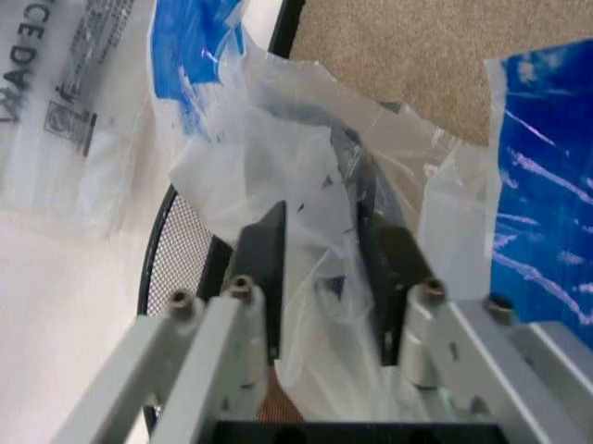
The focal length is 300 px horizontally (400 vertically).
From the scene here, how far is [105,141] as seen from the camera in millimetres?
340

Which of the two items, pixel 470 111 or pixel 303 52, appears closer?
pixel 470 111

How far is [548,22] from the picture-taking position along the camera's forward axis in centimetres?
36.1

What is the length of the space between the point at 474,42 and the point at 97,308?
568 mm

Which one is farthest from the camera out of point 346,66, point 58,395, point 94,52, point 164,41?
point 346,66

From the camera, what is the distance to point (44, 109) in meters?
0.29

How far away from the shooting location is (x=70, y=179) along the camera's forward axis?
0.32m

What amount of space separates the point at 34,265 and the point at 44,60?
0.535 ft

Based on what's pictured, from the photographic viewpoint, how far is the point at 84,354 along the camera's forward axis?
0.39 m

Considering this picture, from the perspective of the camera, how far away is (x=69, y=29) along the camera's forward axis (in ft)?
0.94

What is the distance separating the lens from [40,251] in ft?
1.08

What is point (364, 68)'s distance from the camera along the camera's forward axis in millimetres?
491

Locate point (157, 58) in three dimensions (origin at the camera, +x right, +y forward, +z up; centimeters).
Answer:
(-7.9, 17.2, 7.1)

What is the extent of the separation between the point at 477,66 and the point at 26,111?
0.51 meters

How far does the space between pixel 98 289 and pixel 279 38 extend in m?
0.41

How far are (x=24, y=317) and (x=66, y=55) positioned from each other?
218 mm

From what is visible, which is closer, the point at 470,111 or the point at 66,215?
the point at 66,215

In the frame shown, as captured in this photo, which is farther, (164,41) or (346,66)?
(346,66)

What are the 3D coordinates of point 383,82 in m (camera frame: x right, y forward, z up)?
(0.137, 0.468, 0.165)

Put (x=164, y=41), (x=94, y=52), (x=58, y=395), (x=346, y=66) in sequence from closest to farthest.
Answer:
(x=164, y=41), (x=94, y=52), (x=58, y=395), (x=346, y=66)

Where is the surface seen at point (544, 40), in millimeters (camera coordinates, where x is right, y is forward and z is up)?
(299, 360, 166)

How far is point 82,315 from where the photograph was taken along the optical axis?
379mm

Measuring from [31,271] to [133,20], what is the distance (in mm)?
232
